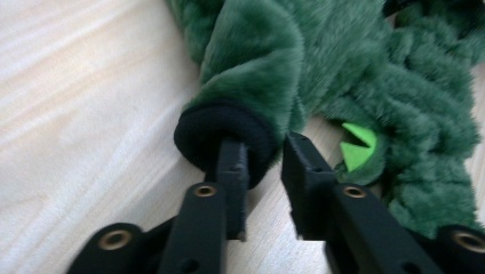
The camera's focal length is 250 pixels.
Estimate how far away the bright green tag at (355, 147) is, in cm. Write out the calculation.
True span ≈ 1.8 cm
Opposite edges: (340, 147), (376, 147)
Apparent span = 376 − 340 = 36 px
Distance from the camera = focal length × true span ÷ apparent span = 250 × 1.8 ÷ 36 = 12.5 cm
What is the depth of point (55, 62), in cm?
12.4
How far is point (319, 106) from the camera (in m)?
0.133
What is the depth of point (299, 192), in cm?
7.8
